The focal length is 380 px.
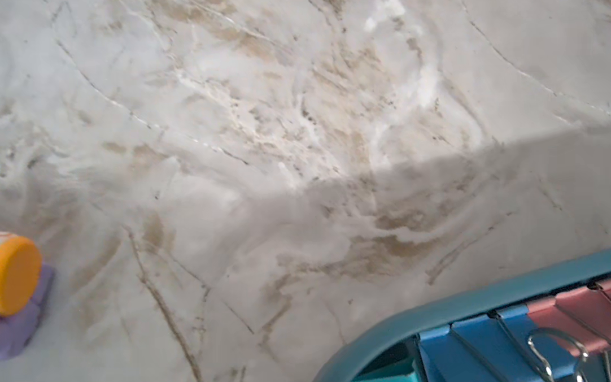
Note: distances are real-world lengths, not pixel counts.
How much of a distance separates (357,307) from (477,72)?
130 mm

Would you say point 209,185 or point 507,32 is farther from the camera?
point 507,32

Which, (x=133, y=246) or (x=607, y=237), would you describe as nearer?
(x=133, y=246)

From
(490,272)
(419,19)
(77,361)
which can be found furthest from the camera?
(419,19)

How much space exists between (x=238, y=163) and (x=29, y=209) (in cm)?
8.8

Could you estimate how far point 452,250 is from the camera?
176 mm

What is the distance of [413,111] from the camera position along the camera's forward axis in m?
0.193

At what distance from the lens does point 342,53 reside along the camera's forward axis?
0.196 metres

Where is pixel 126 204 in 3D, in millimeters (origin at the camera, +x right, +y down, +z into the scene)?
(-77, 6, 162)

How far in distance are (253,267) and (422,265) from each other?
0.076 meters

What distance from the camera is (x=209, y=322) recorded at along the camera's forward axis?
153 millimetres

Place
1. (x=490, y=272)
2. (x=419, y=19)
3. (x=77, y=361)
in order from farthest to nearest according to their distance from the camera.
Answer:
1. (x=419, y=19)
2. (x=490, y=272)
3. (x=77, y=361)

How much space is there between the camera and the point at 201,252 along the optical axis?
0.160 metres

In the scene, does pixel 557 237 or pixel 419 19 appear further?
pixel 419 19

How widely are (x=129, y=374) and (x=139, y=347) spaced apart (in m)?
0.010

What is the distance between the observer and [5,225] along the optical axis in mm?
153

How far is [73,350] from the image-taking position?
0.144 metres

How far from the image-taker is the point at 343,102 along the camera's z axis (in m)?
0.188

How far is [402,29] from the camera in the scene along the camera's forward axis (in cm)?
20.4

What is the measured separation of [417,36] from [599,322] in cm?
14.5

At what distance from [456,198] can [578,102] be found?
0.291 feet

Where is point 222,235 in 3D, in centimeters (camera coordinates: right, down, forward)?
(-3.6, 1.9, 16.4)

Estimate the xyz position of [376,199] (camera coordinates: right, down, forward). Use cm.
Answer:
(3.3, 0.4, 17.8)
